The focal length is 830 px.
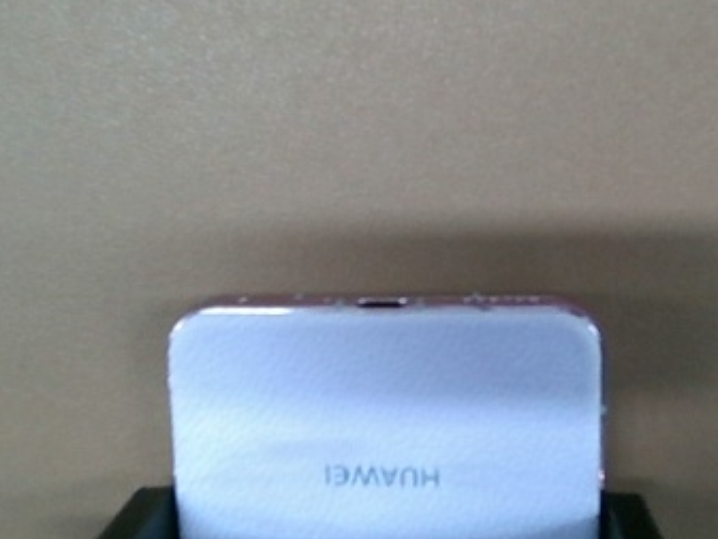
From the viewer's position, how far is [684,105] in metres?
0.145

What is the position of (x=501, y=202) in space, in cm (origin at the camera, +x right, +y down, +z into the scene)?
(2.6, -1.3, 15.2)

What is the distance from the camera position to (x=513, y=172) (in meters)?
0.150

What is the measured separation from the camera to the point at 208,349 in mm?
143

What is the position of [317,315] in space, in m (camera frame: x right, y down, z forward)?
(-0.007, 0.008, 0.140)

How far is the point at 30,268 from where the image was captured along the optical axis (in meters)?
0.163

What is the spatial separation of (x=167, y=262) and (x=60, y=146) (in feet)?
0.095

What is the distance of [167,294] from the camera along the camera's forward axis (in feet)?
0.528

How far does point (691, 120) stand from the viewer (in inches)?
5.72

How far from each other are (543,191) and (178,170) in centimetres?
6.8

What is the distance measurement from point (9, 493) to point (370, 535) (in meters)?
0.074

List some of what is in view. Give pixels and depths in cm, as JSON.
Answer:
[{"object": "pale lavender-white phone", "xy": [385, 507], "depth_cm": 14.3}]

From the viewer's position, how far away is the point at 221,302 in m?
0.148

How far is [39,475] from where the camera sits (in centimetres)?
16.9
